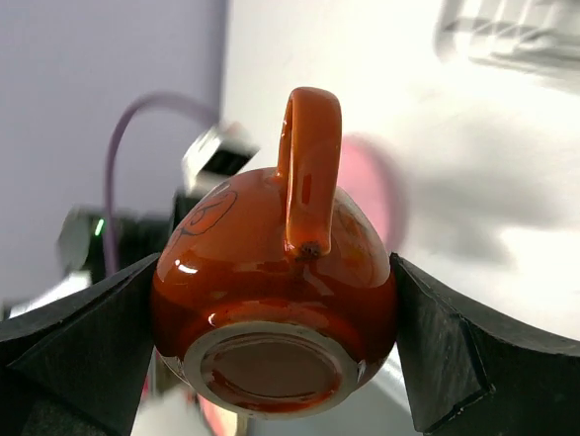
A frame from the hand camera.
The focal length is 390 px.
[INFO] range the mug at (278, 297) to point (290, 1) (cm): 63.9
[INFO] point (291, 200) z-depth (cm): 9.9
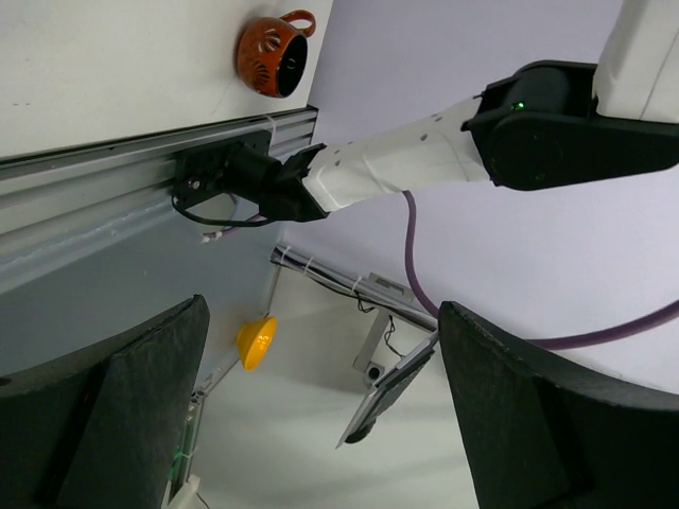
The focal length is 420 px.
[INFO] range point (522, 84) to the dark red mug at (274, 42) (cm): 25.5
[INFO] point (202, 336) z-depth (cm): 14.4
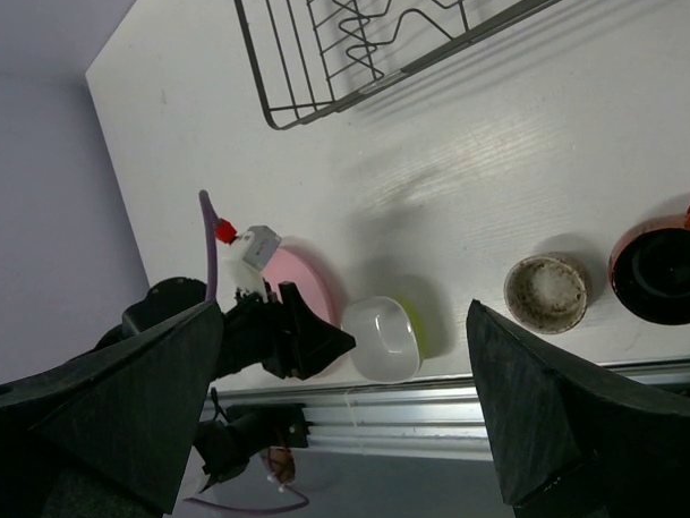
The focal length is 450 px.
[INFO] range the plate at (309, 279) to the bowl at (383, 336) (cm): 13.2
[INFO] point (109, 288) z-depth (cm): 91.9
